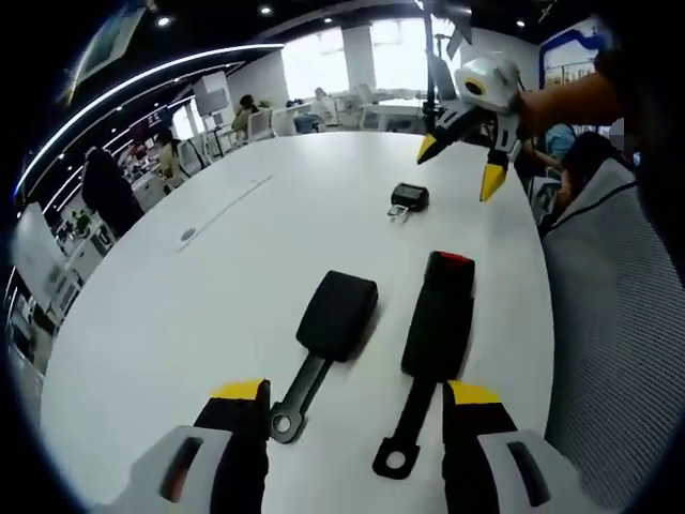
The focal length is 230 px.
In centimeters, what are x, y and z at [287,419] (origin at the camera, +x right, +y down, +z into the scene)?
(-5.4, 11.8, 15.3)

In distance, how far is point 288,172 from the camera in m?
0.51

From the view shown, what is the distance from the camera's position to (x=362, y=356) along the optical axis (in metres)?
0.19

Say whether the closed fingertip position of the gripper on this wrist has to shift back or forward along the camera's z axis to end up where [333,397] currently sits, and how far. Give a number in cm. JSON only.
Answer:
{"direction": "forward", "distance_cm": 5.4}

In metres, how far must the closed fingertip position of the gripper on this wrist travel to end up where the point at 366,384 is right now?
0.07

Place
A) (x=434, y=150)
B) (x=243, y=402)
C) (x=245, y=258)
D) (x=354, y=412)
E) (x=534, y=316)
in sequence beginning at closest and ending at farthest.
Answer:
(x=243, y=402) < (x=354, y=412) < (x=534, y=316) < (x=434, y=150) < (x=245, y=258)

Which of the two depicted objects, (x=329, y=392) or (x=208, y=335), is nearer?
(x=329, y=392)

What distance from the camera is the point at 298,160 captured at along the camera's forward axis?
0.57 meters

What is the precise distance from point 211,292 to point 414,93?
4.25 m

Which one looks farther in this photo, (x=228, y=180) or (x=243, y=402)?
(x=228, y=180)

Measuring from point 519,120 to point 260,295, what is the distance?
1.290ft

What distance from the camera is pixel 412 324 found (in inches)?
6.99

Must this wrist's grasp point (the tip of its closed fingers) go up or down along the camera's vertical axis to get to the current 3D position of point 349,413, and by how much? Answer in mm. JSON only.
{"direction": "down", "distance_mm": 54}

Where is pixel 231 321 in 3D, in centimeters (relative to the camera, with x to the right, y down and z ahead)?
(-13.8, 5.4, 22.9)

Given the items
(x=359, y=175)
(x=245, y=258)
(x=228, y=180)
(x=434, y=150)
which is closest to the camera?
(x=434, y=150)

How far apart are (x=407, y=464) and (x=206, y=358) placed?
0.722ft

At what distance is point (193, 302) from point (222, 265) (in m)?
0.07

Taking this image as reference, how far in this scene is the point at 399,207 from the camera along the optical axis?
1.062ft

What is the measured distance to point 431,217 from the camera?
321 millimetres

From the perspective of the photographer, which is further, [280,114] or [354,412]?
[280,114]

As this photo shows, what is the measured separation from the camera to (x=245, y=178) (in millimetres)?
536

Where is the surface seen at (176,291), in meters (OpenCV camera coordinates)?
(-0.272, 0.026, 0.271)

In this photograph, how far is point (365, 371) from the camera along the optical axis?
7.23 inches

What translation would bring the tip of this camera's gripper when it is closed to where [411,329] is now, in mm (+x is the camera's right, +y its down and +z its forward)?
(44, -14, 61)

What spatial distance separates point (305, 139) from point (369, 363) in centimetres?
82.9

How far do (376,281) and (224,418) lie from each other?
0.21 m

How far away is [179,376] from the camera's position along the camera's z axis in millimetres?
181
